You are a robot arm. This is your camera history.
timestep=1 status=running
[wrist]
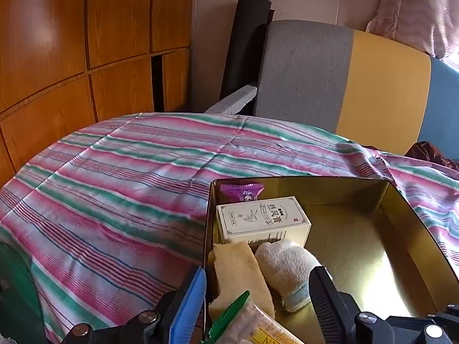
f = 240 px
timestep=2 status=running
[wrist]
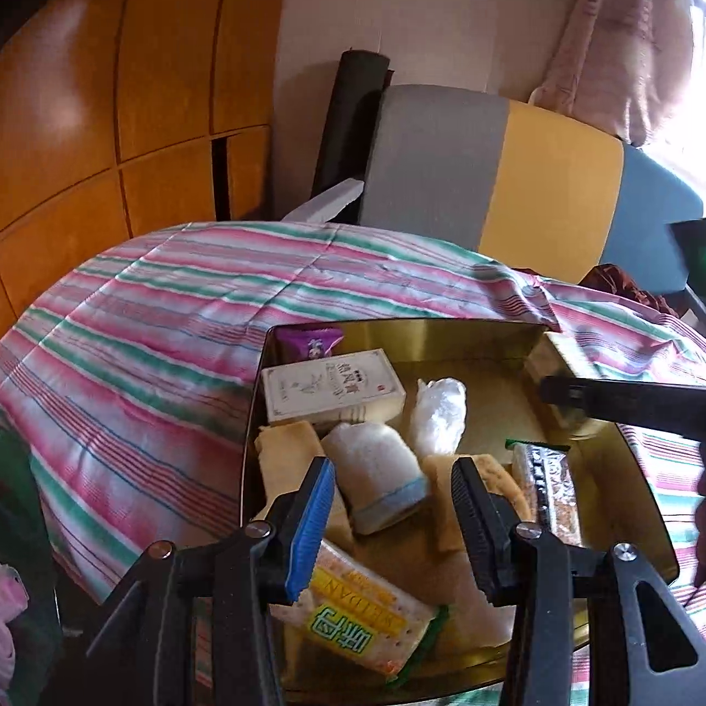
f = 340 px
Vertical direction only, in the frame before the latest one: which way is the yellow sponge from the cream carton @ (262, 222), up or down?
down
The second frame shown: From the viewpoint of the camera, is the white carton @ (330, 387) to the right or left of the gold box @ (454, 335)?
left
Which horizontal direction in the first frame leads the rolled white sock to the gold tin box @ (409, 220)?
right
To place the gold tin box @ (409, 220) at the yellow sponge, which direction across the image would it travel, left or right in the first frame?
left
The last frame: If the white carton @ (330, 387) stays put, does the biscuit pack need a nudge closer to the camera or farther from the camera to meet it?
farther
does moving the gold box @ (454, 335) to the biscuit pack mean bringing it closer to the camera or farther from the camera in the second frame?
closer
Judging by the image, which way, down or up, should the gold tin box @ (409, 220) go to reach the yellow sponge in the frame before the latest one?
down
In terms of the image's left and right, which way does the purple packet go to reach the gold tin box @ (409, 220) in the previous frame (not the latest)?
right
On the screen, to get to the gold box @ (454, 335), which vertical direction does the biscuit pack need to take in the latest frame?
up
